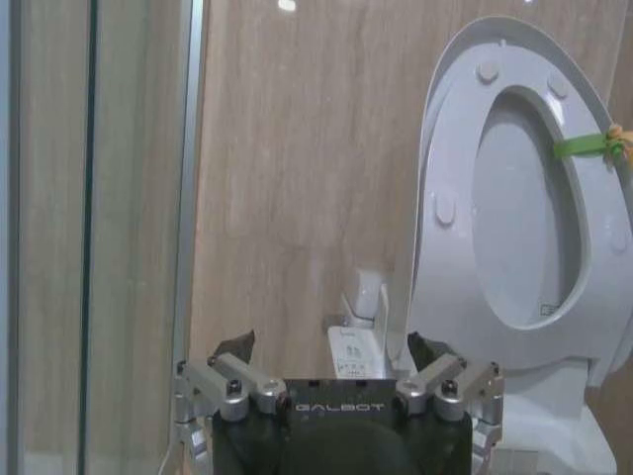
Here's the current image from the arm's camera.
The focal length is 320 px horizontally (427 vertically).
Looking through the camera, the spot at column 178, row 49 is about 671 millimetres away.
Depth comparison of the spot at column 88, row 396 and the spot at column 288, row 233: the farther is the spot at column 288, row 233.
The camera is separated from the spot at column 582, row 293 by 502 millimetres.
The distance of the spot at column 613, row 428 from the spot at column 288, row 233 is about 966 millimetres.
